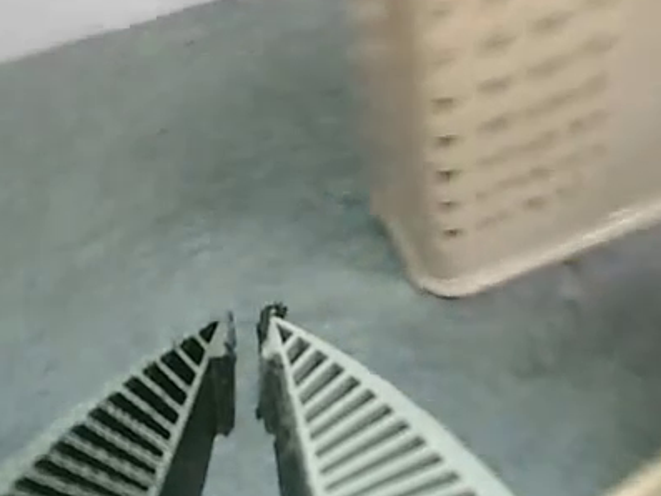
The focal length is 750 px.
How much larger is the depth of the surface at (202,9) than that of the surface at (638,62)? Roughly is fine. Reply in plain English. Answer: The surface at (202,9) is farther by 24 centimetres.
